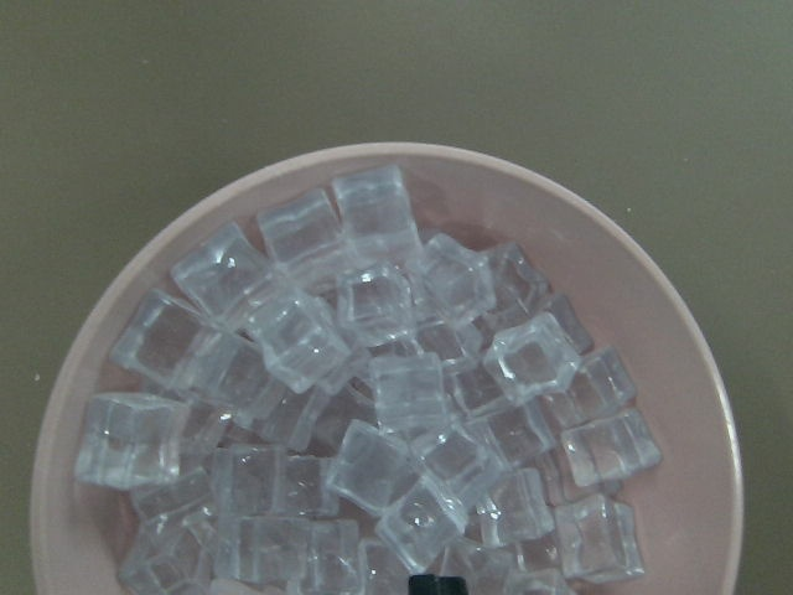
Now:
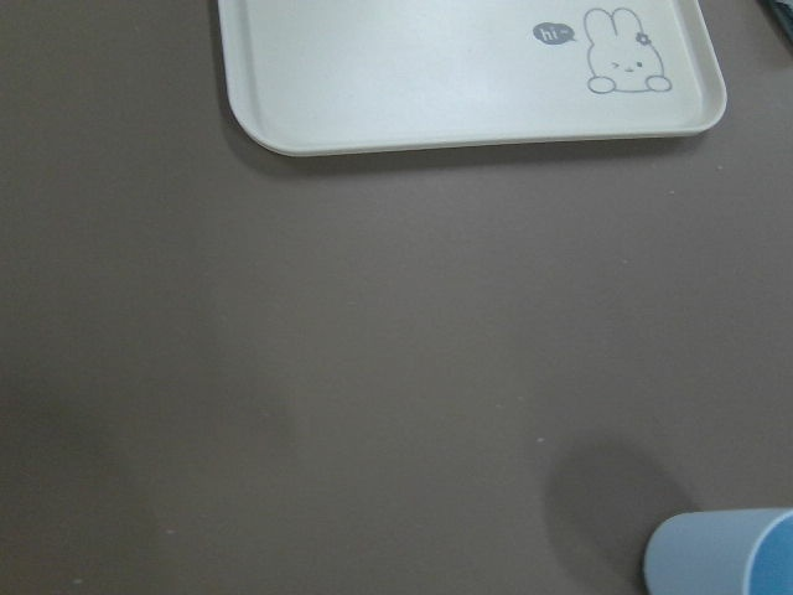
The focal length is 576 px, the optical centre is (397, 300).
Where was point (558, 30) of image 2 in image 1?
out of view
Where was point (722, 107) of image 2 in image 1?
out of view
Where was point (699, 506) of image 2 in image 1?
out of view
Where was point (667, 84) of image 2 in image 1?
out of view
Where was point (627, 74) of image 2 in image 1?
out of view
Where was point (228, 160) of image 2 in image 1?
out of view
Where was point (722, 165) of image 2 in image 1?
out of view
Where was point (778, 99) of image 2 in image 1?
out of view
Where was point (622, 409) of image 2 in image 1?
out of view
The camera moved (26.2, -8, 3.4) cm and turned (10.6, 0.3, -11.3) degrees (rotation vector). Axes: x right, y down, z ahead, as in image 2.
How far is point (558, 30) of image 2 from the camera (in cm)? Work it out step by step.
In image 1: out of view, so can't triangulate
Estimated depth ≈ 36.8 cm
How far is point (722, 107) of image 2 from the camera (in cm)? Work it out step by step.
In image 1: out of view, so can't triangulate
Estimated depth ≈ 36.4 cm
